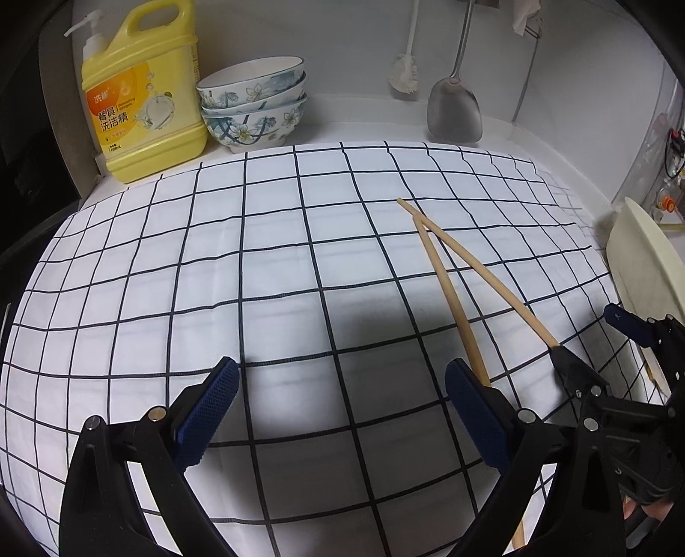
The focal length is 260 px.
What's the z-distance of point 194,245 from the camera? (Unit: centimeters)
That's 16.4 cm.
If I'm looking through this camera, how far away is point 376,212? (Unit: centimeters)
Roughly 19.4 cm.
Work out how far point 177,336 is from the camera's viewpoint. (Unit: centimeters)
It's about 12.5 cm away.
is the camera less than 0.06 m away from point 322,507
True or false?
False
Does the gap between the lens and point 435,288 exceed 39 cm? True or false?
False
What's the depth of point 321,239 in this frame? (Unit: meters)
About 0.174 m.
